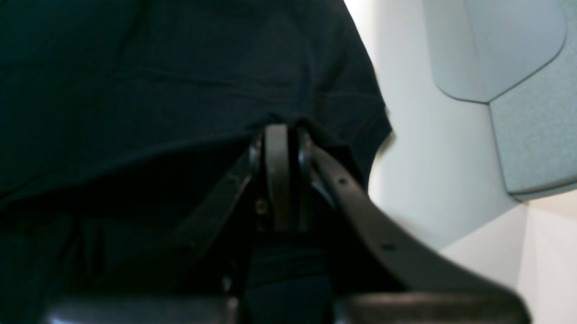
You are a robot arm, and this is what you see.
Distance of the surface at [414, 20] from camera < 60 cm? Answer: yes
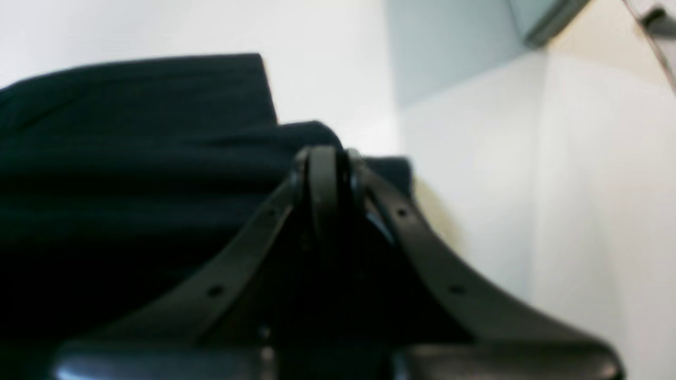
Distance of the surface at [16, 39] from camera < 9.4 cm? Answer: no
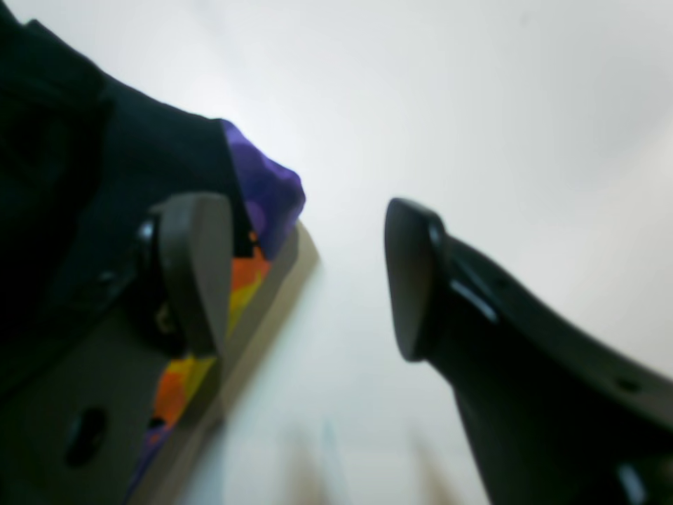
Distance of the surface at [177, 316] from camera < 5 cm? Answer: no
